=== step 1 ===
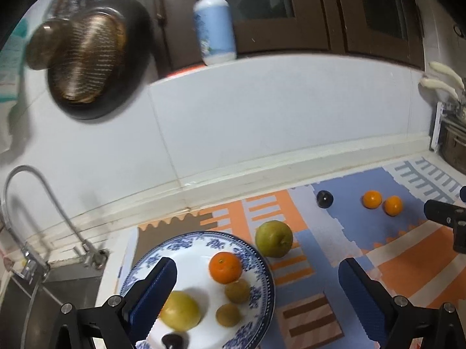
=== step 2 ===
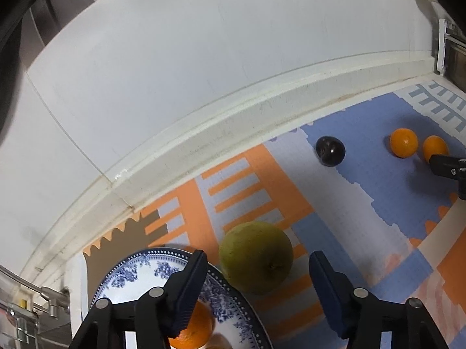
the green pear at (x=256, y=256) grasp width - 47 millimetres
